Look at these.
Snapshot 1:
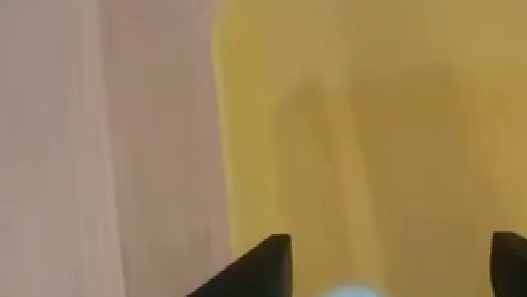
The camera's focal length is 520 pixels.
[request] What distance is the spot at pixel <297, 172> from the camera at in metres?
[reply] Approximately 0.202 meters.
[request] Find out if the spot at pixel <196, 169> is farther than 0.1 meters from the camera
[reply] Yes.
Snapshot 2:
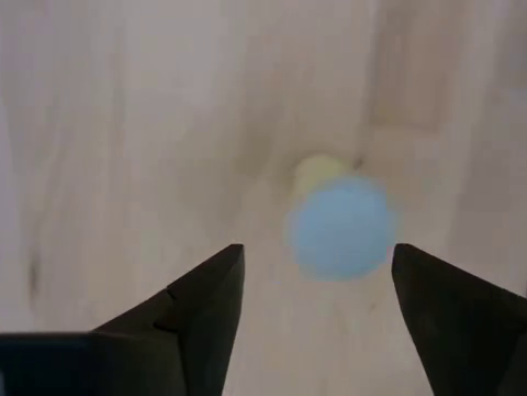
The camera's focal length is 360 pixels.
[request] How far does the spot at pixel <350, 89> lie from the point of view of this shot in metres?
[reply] Approximately 0.138 meters.
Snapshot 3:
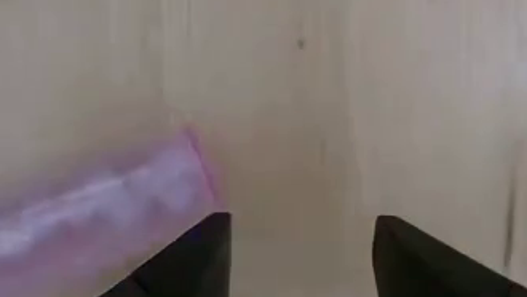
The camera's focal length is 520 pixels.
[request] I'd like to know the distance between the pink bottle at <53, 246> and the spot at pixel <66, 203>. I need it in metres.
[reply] Approximately 0.010 meters.
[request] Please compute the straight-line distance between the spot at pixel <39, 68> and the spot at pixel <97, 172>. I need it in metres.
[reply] Approximately 0.028 meters.
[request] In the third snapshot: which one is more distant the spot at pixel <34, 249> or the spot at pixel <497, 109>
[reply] The spot at pixel <497, 109>.
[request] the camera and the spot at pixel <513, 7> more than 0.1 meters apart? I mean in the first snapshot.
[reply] Yes.
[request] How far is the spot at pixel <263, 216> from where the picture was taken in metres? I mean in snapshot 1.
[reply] Approximately 0.197 meters.
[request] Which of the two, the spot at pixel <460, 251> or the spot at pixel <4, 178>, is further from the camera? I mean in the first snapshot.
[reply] The spot at pixel <4, 178>.
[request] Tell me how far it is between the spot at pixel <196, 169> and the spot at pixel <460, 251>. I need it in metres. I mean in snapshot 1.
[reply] Approximately 0.106 meters.
